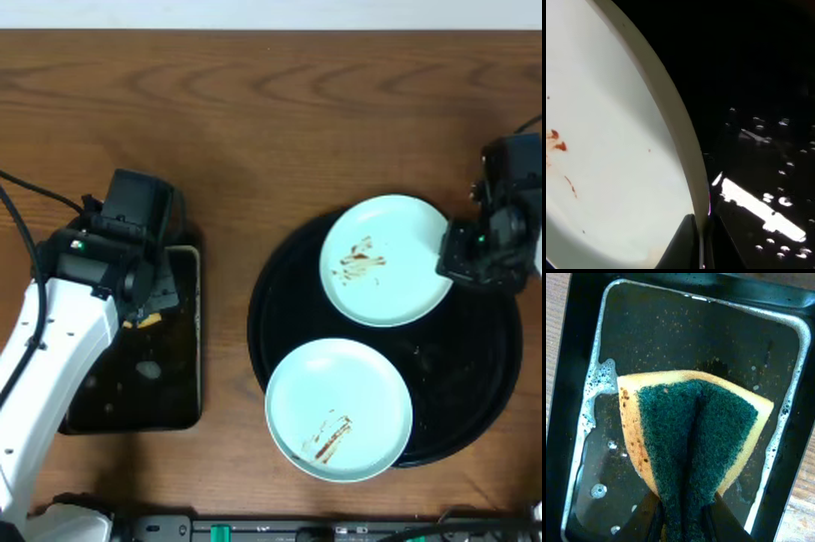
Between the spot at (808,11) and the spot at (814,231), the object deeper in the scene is the spot at (814,231).
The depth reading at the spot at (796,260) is 0.163 m.
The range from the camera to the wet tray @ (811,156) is 0.141 m.
